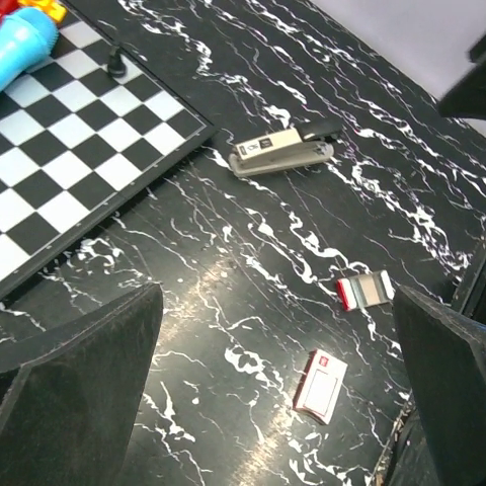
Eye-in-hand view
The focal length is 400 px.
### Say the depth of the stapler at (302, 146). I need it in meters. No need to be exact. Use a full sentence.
The depth of the stapler at (302, 146) is 0.51 meters.

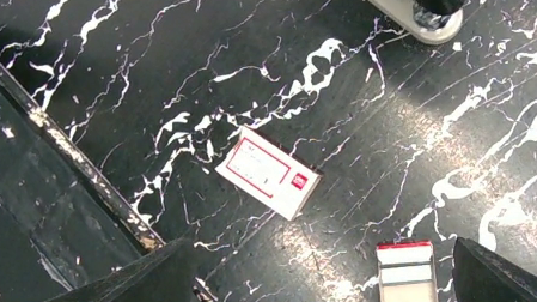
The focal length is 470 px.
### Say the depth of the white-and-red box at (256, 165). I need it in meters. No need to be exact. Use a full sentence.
The depth of the white-and-red box at (256, 165) is 0.34 meters.

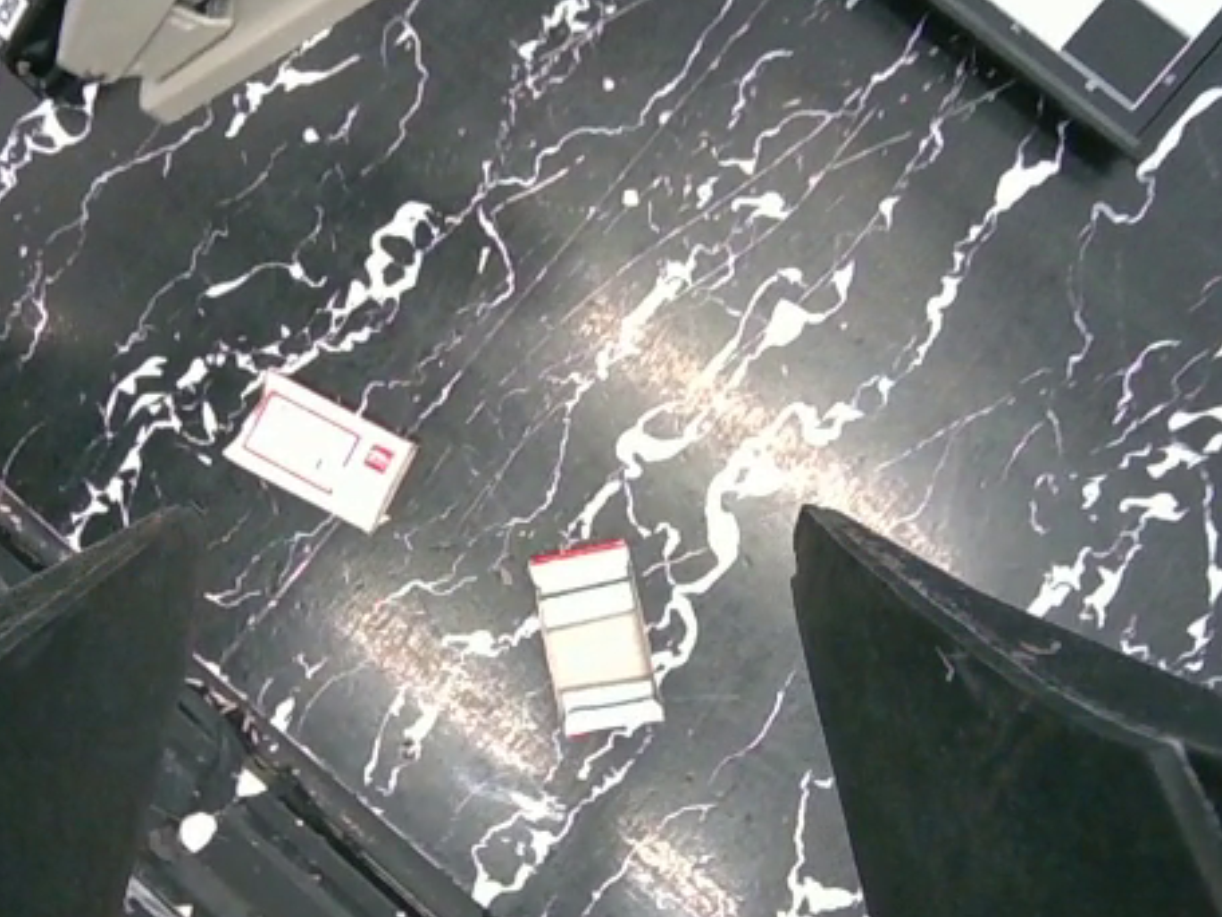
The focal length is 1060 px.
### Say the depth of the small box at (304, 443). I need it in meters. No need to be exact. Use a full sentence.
The depth of the small box at (304, 443) is 0.42 meters.

